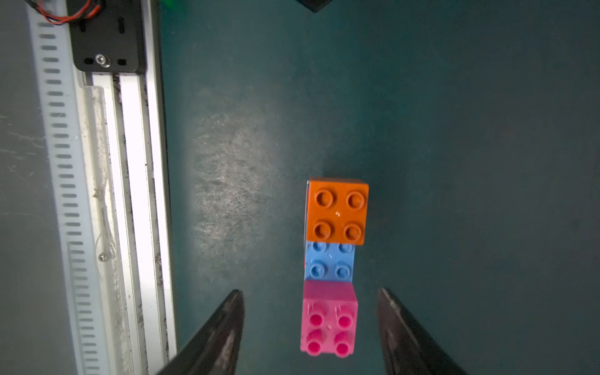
**Question:** I'm wondering how far point column 269, row 319 is from the pink brick at column 327, row 322. A rough figure will do.
**Answer:** 21 cm

**Question:** What's the distance from my viewpoint to point column 472, row 60? A rough figure will do.
**Answer:** 26 cm

**Question:** So how far is the blue brick at column 330, row 262 from the orange brick at column 337, row 210? A rough figure will do.
**Answer:** 4 cm

**Question:** depth of the orange brick at column 337, row 210
A rough figure will do.
**Answer:** 11 cm

**Question:** Which would the camera see as farther away: the pink brick at column 327, row 322 or point column 389, row 296?
**Answer:** The pink brick at column 327, row 322

